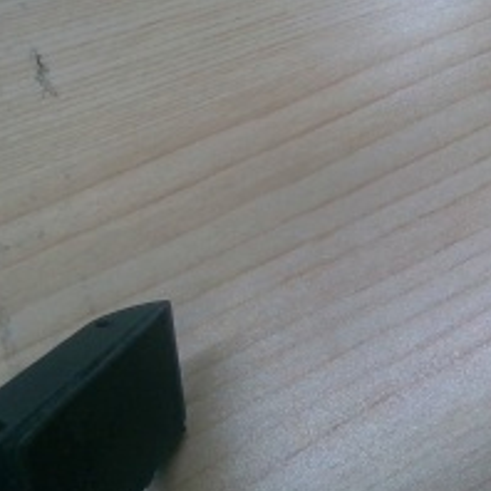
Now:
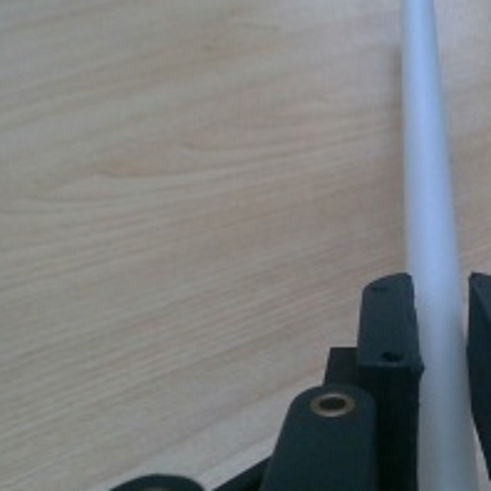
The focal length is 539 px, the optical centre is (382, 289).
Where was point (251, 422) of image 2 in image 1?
[397, 71]
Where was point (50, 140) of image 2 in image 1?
out of view
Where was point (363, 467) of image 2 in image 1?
on the gripper
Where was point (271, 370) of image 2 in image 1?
[409, 30]
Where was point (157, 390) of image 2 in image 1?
[292, 49]
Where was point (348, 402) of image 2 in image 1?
on the gripper
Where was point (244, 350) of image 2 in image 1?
[377, 16]
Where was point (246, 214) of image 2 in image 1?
out of view
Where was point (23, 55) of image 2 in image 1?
out of view
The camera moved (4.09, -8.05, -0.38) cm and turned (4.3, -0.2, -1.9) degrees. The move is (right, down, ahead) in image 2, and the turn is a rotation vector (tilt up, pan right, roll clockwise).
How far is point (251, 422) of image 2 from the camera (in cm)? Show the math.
Match in image 1: (397, 71)
Lens distortion: small
With the camera's turn undone = (397, 71) rotated by (-4.3, 0.2, 1.9) degrees = (405, 117)
Parallax in y = 117 - 422 = -305 px
Pixels from centre = 117 - 289 = -172 px
Depth = (focal length * move down - pixels from centre * move ahead) / parallax = (539 * (-8.05) - (-172) * (-0.38)) / (-305) = (-4338.95 - 65.36) / (-305) = -4404.31 / (-305) = 14.4 cm
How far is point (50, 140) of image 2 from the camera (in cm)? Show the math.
Match in image 1: out of view, so can't triangulate
Depth ≈ 19.1 cm
